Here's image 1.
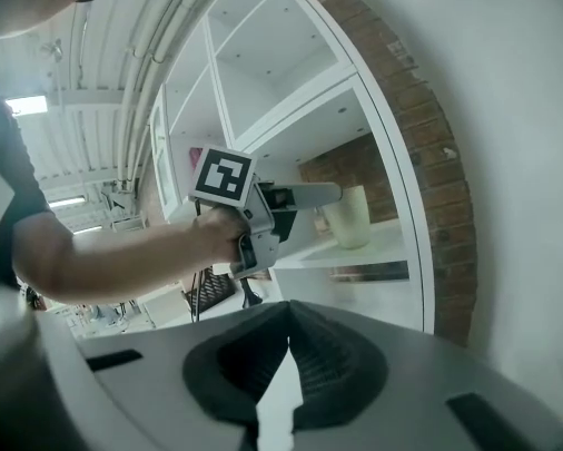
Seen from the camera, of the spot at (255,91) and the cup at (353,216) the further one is the spot at (255,91).
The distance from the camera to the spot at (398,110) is 360 mm.
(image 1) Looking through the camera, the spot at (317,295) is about 452 mm away.
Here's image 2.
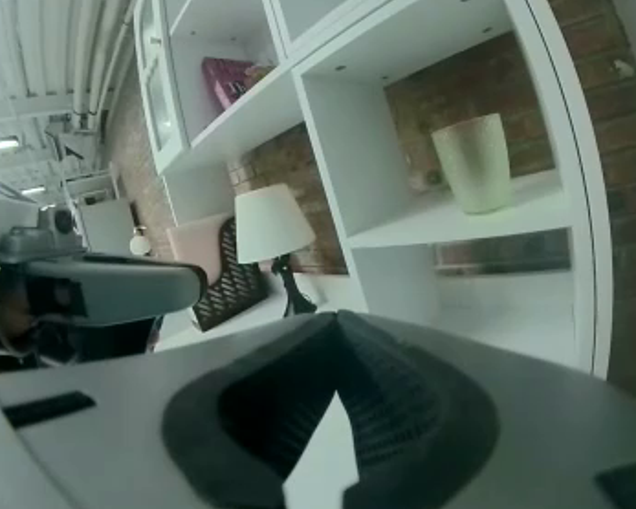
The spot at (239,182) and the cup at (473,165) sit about 969 mm from each other.
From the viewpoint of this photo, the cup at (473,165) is 240 mm away.
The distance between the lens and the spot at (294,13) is 297 mm.
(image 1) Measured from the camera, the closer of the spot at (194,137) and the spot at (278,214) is the spot at (278,214).
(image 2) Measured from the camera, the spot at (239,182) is 1062 mm away.
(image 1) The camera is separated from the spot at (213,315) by 702 mm.
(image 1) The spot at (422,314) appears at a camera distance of 181 mm.
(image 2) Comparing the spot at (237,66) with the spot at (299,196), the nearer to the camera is the spot at (237,66).
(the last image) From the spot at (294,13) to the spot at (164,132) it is 587 mm.
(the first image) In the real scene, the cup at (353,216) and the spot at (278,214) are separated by 119 mm, point to point.
